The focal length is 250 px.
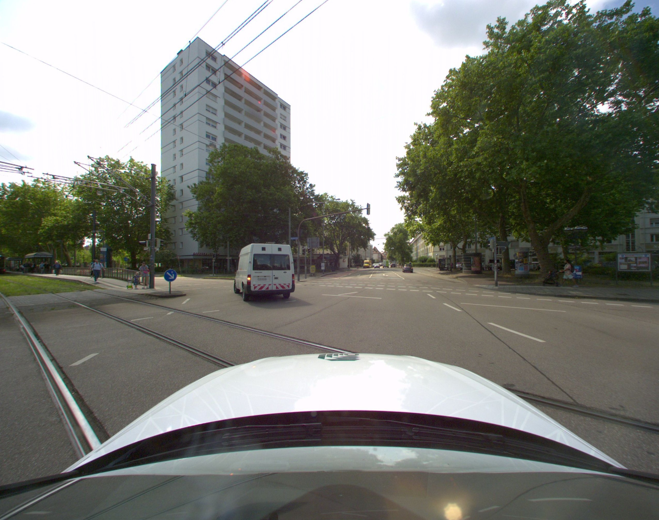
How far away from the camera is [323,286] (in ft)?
51.5

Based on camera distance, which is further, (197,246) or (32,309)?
(197,246)

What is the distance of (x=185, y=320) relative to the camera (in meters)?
6.98

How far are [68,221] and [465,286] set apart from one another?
58886 millimetres

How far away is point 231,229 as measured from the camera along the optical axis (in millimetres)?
36620

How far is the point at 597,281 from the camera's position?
16.3m

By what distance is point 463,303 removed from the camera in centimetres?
879

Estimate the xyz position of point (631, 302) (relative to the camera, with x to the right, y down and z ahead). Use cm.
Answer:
(1161, 163, 936)

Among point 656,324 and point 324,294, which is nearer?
point 656,324

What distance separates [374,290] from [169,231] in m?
57.0

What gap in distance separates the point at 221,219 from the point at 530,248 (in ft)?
120

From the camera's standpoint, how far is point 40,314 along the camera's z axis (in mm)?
8341

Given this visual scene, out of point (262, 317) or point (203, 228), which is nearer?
point (262, 317)

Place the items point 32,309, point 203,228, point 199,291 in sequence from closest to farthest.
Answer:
point 32,309 → point 199,291 → point 203,228

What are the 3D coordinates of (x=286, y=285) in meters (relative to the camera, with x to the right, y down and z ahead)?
(-1.69, 1.00, 9.94)

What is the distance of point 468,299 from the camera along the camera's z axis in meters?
9.92

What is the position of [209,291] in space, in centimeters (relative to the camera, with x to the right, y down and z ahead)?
(-672, 177, 1423)

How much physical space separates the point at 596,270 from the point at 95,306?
3607 centimetres

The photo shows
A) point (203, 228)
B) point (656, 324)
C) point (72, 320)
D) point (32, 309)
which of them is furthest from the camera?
point (203, 228)

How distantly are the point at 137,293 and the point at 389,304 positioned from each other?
1362 cm

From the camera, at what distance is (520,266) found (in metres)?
22.8

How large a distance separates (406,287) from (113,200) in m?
54.3

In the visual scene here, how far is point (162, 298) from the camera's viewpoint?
11.8 m
